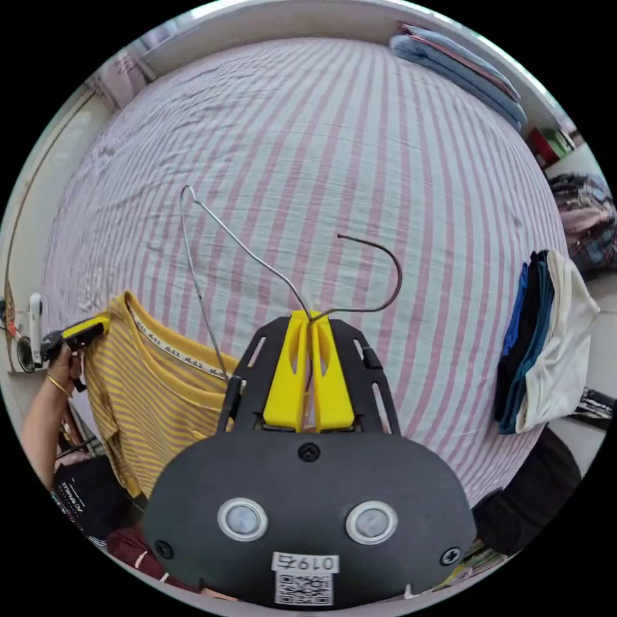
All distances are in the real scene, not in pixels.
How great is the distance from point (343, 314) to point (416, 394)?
128 mm

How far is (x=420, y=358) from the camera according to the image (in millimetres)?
173

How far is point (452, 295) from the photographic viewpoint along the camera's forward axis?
17.0 cm

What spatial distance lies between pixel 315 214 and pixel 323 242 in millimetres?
33

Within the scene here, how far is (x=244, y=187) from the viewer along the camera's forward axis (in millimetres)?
179

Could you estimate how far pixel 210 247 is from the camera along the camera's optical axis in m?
0.185

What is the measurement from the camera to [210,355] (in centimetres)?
18.5

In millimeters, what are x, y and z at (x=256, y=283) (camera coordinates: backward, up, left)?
(-183, 30, 56)

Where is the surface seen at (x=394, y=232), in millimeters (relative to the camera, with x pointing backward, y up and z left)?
(-172, 86, -92)

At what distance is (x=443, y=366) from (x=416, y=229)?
16.1cm

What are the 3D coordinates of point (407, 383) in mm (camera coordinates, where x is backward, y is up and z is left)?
(-175, -79, -109)

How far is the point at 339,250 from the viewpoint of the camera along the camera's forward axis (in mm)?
177

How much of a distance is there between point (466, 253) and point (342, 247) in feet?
0.529

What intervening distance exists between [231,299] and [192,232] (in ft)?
0.349

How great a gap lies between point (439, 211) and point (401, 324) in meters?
0.152

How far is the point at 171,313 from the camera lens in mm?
191

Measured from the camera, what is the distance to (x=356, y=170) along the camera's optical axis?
171 mm

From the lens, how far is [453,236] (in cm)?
16.7
